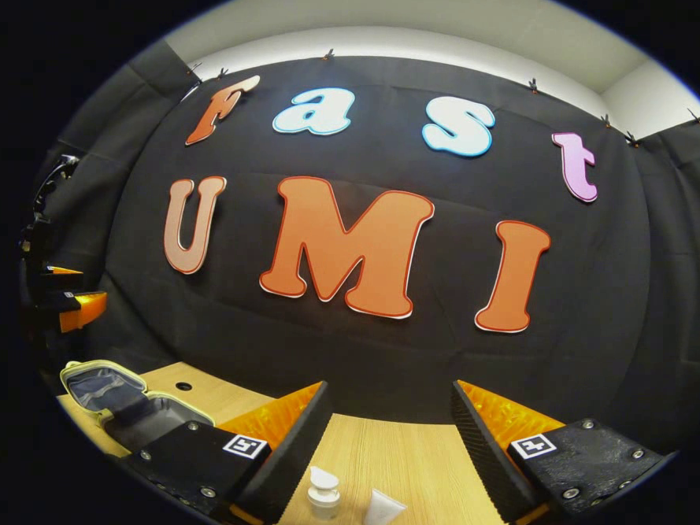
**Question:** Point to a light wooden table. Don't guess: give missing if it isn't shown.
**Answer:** 401,449

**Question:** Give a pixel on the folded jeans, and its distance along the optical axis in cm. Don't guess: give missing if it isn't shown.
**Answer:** missing

